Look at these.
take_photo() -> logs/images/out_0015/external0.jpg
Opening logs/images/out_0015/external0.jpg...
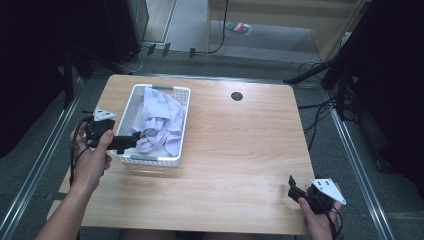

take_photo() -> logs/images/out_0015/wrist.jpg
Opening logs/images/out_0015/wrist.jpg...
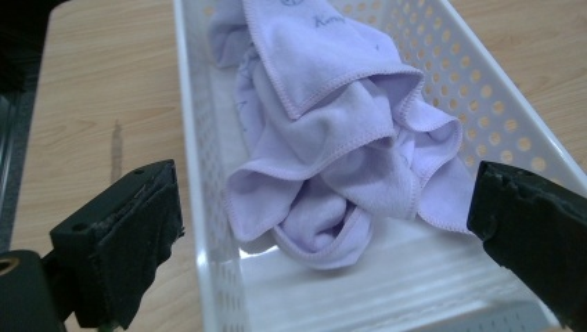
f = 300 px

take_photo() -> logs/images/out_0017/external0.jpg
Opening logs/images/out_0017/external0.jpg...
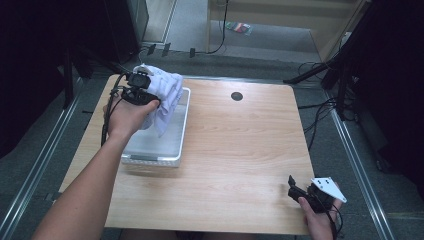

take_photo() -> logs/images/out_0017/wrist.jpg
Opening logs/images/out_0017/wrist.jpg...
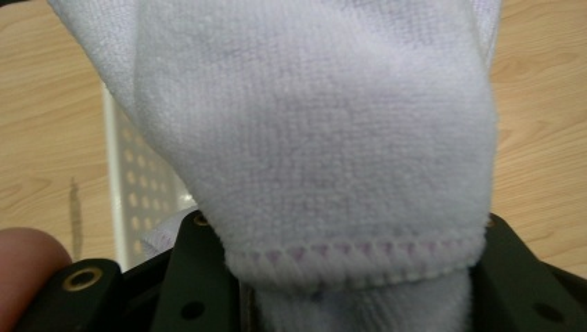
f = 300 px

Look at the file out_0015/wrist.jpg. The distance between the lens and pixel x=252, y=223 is 8 inches.
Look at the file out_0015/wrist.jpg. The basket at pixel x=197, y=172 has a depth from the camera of 6 inches.
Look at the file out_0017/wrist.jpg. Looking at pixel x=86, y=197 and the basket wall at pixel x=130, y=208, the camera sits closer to the basket wall at pixel x=130, y=208.
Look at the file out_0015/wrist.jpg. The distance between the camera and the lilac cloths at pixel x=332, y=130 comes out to 7 inches.
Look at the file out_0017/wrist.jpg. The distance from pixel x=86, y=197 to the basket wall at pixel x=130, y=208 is 4 inches.
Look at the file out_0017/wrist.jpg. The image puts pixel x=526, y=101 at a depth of 11 inches.
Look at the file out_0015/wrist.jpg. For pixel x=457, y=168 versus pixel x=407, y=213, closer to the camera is pixel x=407, y=213.
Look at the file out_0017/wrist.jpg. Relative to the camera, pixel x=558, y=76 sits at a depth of 11 inches.
